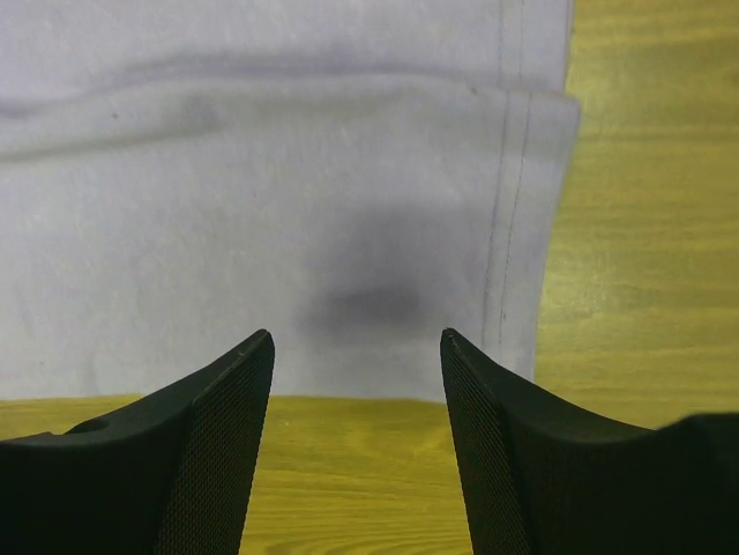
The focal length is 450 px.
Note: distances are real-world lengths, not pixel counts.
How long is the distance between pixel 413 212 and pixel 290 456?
0.123 m

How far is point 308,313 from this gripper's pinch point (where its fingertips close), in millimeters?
36

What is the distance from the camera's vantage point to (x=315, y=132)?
0.511ft

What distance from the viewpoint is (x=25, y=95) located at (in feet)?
0.521

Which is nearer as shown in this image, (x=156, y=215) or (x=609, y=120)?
(x=609, y=120)

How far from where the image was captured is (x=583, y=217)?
0.522 ft

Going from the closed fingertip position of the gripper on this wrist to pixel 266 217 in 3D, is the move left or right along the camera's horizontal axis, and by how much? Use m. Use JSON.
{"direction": "left", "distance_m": 0.033}

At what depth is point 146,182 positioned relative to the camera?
0.166 meters

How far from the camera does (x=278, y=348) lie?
18.5 cm

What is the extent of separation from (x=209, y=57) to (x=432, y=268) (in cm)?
10.6

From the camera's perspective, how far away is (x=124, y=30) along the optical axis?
149 millimetres

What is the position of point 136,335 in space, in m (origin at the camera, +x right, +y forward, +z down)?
(-0.098, 0.187, 0.023)

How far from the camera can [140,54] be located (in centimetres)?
15.2

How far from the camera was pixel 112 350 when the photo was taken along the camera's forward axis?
191 mm

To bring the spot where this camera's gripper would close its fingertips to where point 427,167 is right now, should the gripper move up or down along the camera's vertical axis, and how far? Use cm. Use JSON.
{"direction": "up", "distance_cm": 5.9}

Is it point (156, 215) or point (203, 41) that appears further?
point (156, 215)

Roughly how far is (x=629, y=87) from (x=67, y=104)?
192 millimetres

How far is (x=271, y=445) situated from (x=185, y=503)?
12.8 centimetres

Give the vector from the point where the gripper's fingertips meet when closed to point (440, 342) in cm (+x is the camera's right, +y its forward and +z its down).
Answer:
(3.0, 1.2, 0.3)

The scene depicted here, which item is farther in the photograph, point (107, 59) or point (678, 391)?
point (678, 391)

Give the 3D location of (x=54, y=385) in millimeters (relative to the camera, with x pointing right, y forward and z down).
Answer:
(-141, 199, 47)

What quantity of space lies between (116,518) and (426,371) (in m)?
0.135

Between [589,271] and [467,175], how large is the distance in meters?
0.058

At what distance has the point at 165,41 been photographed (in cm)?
15.0

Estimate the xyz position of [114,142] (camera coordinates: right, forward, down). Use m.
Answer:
(-0.093, 0.162, -0.049)
